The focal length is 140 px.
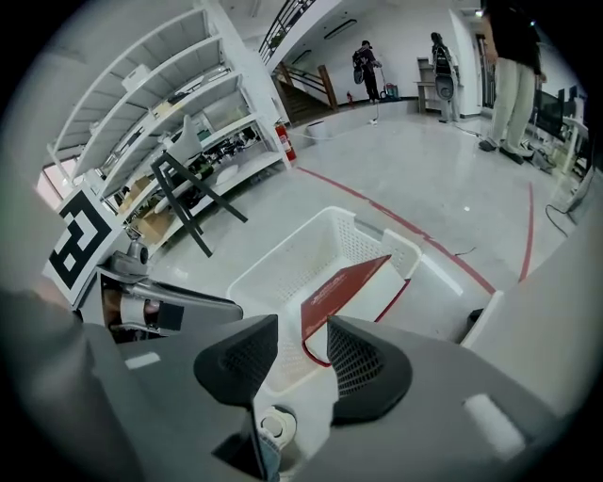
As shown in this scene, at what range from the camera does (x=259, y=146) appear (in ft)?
5.183

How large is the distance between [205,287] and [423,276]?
3.194 feet

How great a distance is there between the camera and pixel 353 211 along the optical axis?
0.636 meters

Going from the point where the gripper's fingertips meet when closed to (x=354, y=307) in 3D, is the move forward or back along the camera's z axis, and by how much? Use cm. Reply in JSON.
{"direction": "forward", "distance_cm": 6.2}

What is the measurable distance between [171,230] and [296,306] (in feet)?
5.233

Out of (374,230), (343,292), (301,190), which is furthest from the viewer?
(301,190)

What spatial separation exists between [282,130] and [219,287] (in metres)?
1.598

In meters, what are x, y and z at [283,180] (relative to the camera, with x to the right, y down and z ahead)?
(-0.164, -0.576, 1.195)

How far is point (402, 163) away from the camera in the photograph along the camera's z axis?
0.757m

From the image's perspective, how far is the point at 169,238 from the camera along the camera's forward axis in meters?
1.651

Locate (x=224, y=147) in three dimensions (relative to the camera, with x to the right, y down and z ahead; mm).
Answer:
(-1746, -2226, 2635)

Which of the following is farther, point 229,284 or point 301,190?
point 301,190

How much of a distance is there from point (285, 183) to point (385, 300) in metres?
1.157

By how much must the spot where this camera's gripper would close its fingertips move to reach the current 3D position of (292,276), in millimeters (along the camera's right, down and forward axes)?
(-20, 40, 307)

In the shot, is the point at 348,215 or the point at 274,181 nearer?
the point at 348,215

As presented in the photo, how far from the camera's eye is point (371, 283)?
0.174 meters

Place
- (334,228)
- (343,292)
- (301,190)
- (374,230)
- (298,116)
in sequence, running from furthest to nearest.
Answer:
(298,116) → (301,190) → (334,228) → (374,230) → (343,292)

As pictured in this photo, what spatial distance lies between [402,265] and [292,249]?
0.260 metres

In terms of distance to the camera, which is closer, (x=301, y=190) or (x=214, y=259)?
(x=214, y=259)

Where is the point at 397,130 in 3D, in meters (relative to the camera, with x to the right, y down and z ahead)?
(1.147, -1.380, 1.241)

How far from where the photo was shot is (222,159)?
275.1 cm

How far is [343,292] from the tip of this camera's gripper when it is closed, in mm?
131

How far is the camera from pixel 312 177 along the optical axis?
102.1 centimetres

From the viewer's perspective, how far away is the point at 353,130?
1684 mm

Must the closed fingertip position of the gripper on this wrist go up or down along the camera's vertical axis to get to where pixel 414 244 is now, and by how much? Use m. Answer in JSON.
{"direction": "up", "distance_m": 0.054}

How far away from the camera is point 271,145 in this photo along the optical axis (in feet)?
4.794

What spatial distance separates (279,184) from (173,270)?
1193 millimetres
